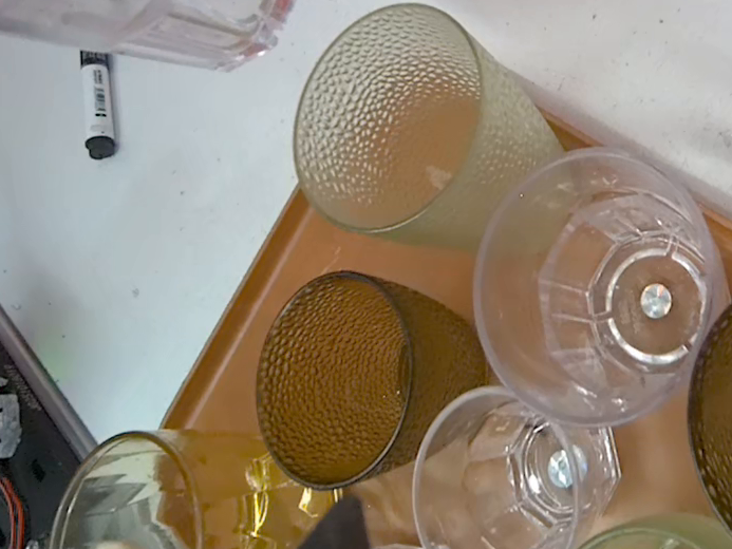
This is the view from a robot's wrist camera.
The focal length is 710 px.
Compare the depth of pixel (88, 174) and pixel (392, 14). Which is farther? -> Pixel (88, 174)
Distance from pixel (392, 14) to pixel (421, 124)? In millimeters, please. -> 40 millimetres
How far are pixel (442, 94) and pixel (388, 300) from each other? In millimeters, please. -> 78 millimetres
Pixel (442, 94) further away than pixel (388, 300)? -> No
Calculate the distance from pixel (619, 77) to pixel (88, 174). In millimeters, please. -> 376 millimetres
